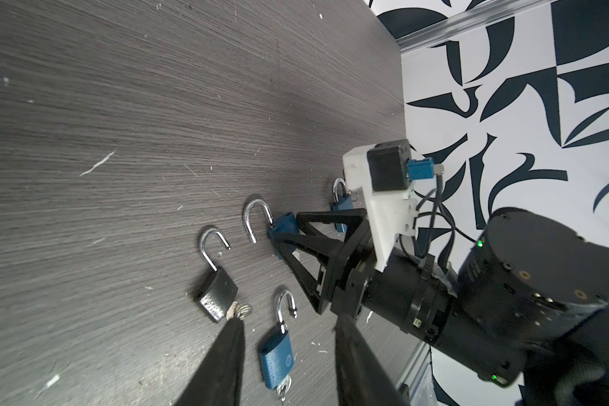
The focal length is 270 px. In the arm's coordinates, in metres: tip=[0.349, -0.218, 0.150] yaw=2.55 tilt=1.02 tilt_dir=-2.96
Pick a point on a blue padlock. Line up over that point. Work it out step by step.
Blue padlock: pixel (275, 352)
Spot straight below the gripper: (132, 286)
Offset right in the picture ~ 0.133 m
Offset up in the picture ~ -0.076 m
Picture right, in the arm's axes = (cos(yaw), sin(yaw)) = (cos(2.55), sin(2.55)) = (-0.830, 0.558)
Picture up, in the arm's axes = (-sin(yaw), cos(yaw)) = (-0.558, -0.830)
Move = offset right * picture right + offset up * picture up = 0.133 * (-0.830, 0.558) + (-0.076) * (-0.558, -0.830) = (-0.068, 0.137) m
New position = tip + move = (0.349, -0.218) + (-0.068, 0.137) = (0.281, -0.081) m
Length of the move = sqrt((-0.068)**2 + 0.137**2) = 0.153 m
Already lined up (within 0.02 m)? 0.153 >= 0.02, so no
